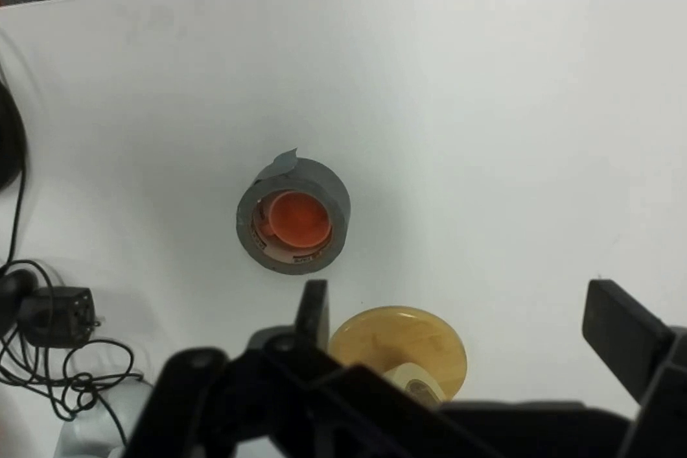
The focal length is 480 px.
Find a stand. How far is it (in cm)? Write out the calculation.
Position in the image: (415, 327)
Opposite edges: (348, 319), (465, 377)
Apparent size = √((465 − 348)² + (377 − 319)²) = 131 px
Actual size ≈ 15.4 cm
Distance = focal length × actual size / apparent size = 480 × 15.4 / 131 = 56.4 cm
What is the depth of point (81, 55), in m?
0.429
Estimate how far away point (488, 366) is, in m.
0.560
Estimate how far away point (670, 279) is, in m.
0.489
